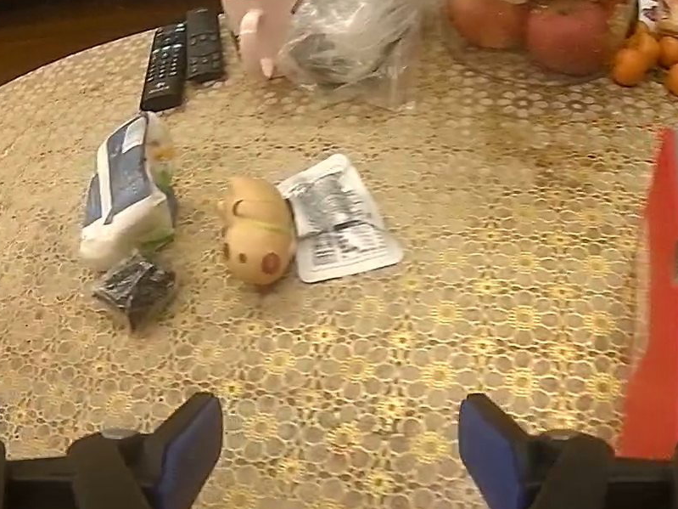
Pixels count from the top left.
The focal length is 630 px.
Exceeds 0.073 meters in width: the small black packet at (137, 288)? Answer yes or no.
No
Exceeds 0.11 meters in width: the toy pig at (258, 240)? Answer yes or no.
No
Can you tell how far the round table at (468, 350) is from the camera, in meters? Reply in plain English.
The round table at (468, 350) has a depth from the camera of 0.37 meters.
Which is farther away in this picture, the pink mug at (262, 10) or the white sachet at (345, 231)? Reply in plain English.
Depth comparison of the pink mug at (262, 10) and the white sachet at (345, 231): the farther is the pink mug.
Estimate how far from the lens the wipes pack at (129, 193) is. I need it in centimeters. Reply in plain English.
The camera sees the wipes pack at (129, 193) at a depth of 42 centimeters.
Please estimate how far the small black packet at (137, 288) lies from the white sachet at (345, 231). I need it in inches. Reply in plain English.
From the small black packet at (137, 288) to the white sachet at (345, 231) it is 6 inches.
